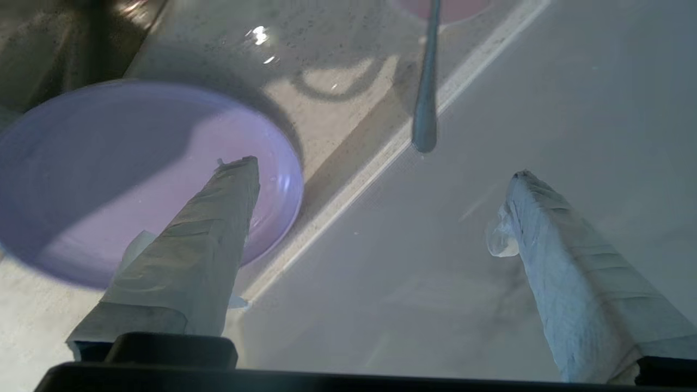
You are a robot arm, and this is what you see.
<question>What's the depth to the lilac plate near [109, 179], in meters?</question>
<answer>0.256 m</answer>
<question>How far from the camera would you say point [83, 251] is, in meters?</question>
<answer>0.264 m</answer>
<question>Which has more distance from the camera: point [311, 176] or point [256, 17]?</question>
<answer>point [311, 176]</answer>
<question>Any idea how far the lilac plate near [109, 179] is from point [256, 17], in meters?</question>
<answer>0.159 m</answer>
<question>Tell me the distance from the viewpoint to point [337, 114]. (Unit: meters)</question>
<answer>0.287 m</answer>
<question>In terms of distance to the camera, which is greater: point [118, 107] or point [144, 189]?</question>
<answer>point [144, 189]</answer>
